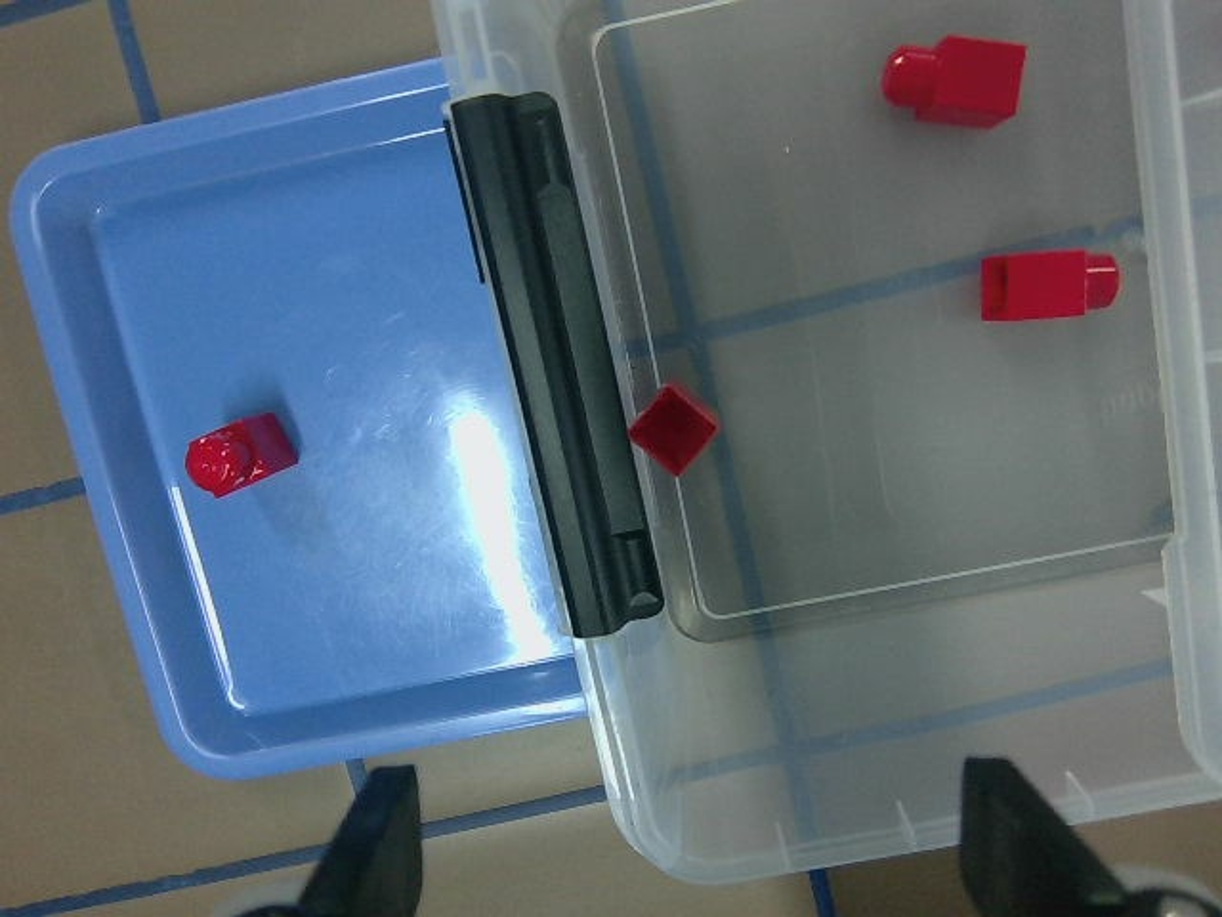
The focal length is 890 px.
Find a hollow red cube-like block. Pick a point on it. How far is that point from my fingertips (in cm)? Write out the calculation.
Where the fingertips would meet: at (684, 779), depth ≈ 16.0 cm
Hollow red cube-like block: at (249, 449), depth ≈ 43.2 cm
Forward = object depth - fingertip depth = 43.2 - 16.0 = 27.2 cm
Right of the fingertips ≈ -19.1 cm
Down from the fingertips ≈ -6.3 cm
Total distance = √(forward² + right² + down²) = √(27.2² + (-19.1)² + (-6.3)²) = 33.8 cm
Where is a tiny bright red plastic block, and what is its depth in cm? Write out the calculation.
Pixel: (676, 425)
Opposite edges: (651, 457), (698, 399)
Span in pixels = √((698 - 651)² + (457 - 399)²) = 75 px
Physical span ≈ 3.4 cm
Depth = focal length × physical span / span in pixels = 890 × 3.4 / 75 = 40.3 cm
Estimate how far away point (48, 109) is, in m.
0.45
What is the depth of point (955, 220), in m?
0.44
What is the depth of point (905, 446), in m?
0.46
